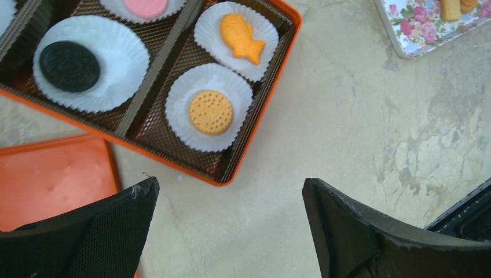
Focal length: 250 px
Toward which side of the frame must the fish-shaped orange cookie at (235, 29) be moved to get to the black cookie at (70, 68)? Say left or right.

Left

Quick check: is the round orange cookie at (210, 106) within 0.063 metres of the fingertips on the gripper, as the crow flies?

No

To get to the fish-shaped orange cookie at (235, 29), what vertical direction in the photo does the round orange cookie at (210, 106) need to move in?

Up

